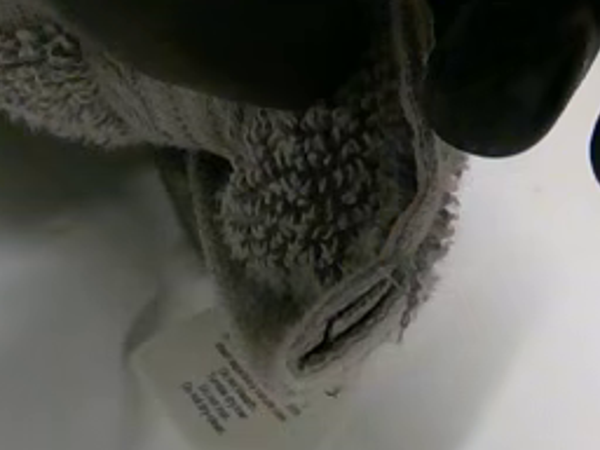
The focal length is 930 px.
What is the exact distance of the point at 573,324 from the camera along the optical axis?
263mm

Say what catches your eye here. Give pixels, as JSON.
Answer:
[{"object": "white label", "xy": [228, 399]}]

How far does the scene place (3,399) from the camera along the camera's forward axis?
0.161 metres

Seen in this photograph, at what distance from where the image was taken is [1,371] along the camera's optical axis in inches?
6.49

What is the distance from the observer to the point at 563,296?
0.888 feet

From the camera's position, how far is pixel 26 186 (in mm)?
195

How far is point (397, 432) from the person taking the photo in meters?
0.202

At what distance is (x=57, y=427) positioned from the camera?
163mm

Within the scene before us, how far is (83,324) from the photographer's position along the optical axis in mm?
179

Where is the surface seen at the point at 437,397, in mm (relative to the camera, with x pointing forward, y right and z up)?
(216, 32, -40)

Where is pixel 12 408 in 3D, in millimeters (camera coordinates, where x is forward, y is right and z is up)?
(161, -49, -31)
